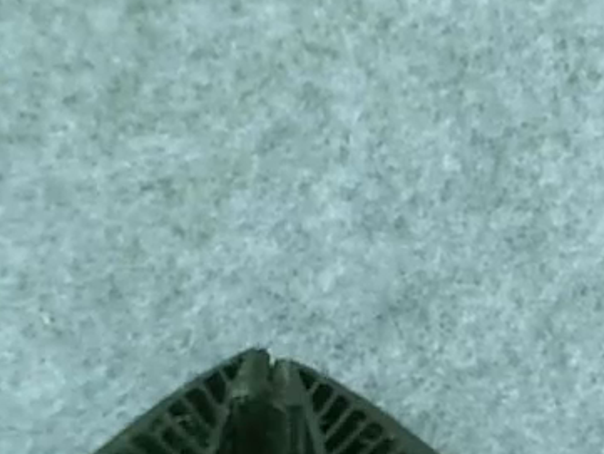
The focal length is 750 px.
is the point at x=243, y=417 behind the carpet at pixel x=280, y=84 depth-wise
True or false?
false
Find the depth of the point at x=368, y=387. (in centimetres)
13.0 centimetres
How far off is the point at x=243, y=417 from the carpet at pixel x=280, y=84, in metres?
0.057 metres
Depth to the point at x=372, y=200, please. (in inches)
5.2 inches
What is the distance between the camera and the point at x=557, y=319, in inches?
5.4 inches
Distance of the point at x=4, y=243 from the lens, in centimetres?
11.9 centimetres
